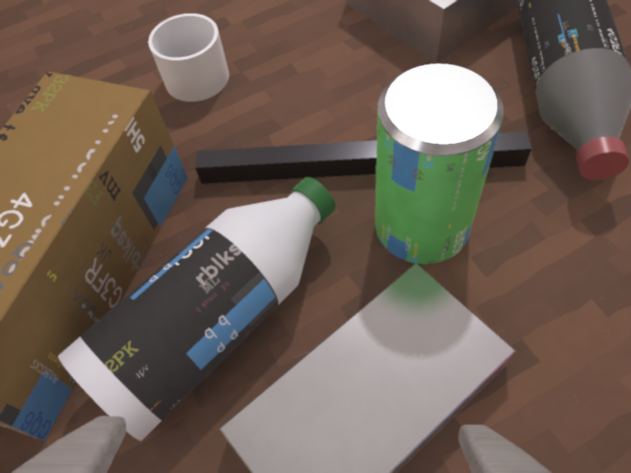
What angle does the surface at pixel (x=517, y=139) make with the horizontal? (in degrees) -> 0
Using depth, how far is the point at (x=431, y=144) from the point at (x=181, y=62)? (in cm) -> 25.2
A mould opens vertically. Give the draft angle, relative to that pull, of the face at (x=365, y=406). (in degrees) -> 90
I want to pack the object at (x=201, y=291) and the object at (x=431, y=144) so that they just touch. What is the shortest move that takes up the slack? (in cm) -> 2.7
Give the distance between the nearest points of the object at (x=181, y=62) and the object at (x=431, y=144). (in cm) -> 18.4
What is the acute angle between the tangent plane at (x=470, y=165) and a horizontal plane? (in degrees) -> 90
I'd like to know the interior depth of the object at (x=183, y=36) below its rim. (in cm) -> 4.0
